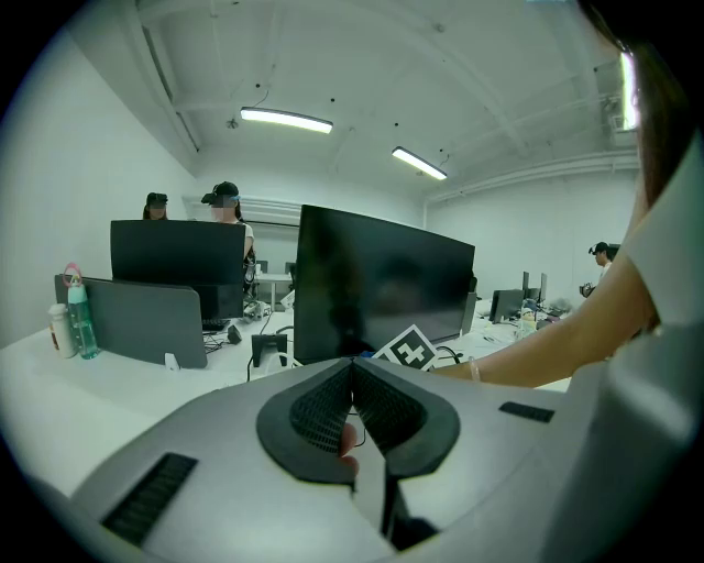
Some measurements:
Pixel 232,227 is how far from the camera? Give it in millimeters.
509 millimeters
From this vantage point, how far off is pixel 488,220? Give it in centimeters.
249.1 centimeters
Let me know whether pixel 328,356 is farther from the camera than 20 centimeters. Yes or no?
Yes
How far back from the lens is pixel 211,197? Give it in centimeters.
79.5 centimeters
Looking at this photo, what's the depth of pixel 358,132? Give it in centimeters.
223.2 centimeters
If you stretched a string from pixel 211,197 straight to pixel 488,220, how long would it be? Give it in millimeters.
3906 millimeters
